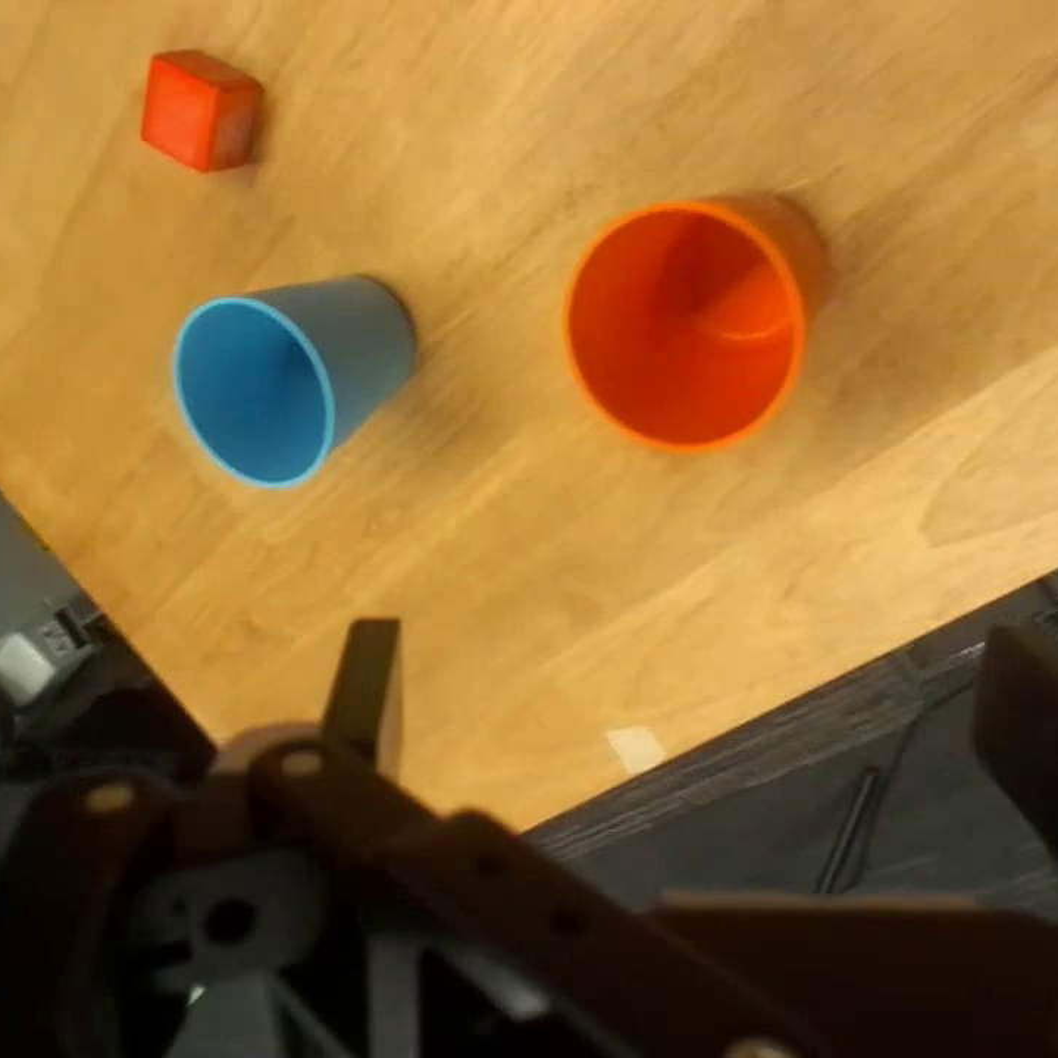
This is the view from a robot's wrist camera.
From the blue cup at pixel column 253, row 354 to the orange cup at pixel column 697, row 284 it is 18.5cm.
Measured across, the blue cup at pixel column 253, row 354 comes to 9.9cm.
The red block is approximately 4.6cm in width.
